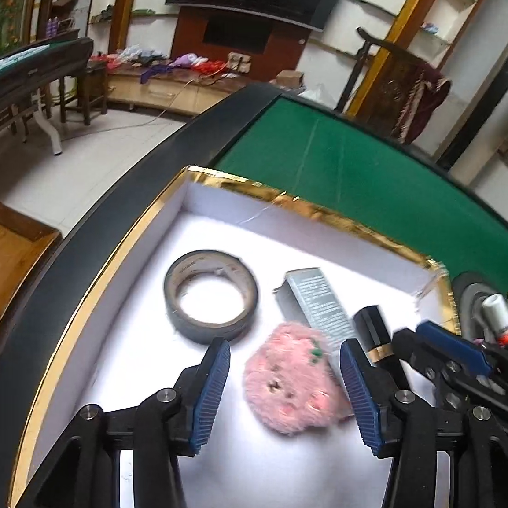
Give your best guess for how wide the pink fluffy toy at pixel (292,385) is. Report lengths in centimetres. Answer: Looks like 4.6 centimetres.
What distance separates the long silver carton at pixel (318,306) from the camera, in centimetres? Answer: Close to 15.7 centimetres.
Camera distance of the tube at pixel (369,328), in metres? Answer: About 0.174 metres.
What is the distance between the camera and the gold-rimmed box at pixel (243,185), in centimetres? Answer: About 18.7 centimetres.
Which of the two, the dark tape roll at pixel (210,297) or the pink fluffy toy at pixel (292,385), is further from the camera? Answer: The dark tape roll, it's more distant.
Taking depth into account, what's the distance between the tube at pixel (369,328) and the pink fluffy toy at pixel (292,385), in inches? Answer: Estimated: 3.0 inches.
